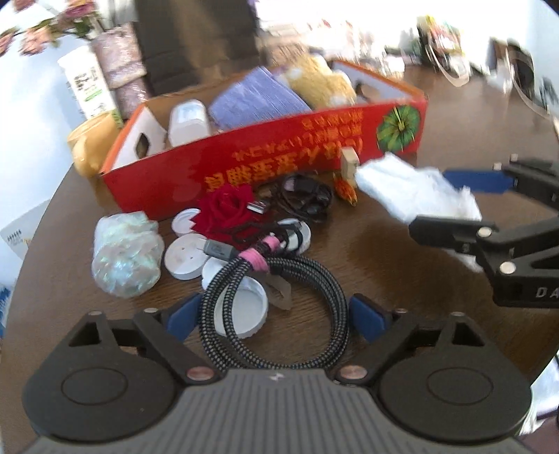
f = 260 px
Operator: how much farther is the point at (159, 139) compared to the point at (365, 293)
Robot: 0.182 metres
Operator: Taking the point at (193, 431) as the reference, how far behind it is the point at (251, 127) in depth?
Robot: 0.157 metres
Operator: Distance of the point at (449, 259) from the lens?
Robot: 0.170 metres
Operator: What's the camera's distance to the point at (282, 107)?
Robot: 0.261 metres
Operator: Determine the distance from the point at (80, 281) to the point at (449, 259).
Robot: 0.336 metres
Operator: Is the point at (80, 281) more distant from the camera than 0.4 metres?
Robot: No
